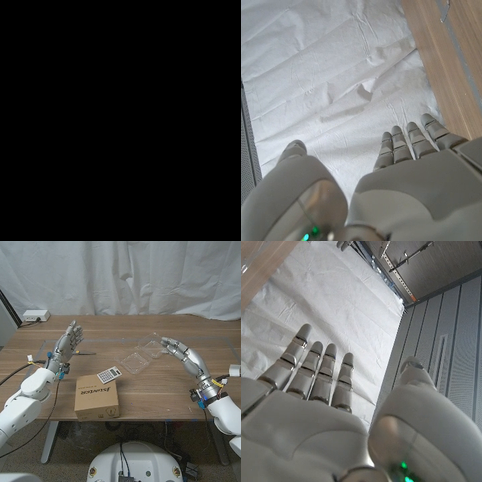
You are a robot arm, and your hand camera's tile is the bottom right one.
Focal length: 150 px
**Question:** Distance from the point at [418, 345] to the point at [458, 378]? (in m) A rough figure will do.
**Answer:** about 0.7 m

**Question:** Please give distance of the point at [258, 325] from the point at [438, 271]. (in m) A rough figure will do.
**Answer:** about 2.2 m

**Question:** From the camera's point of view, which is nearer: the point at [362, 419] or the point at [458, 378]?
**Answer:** the point at [362, 419]

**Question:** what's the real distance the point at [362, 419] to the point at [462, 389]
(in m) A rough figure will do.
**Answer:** about 1.0 m

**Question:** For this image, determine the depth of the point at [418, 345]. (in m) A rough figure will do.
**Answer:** about 2.0 m

